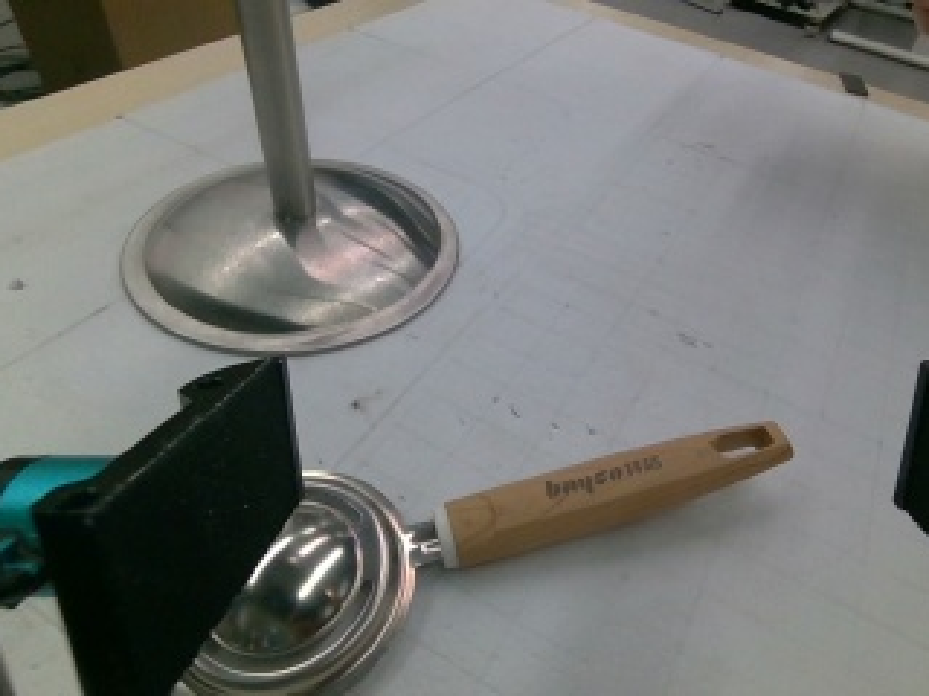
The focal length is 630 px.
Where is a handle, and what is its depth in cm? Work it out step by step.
Pixel: (573, 500)
Endpoints: (441, 539), (788, 442)
Span in the image = √((788 - 441)² + (539 - 442)²) = 360 px
True span ≈ 12.1 cm
Distance = focal length · true span / span in the image = 630 · 12.1 / 360 = 21.2 cm
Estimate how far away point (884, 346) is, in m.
0.302
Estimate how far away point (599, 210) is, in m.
0.355
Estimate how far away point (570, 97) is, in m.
0.459
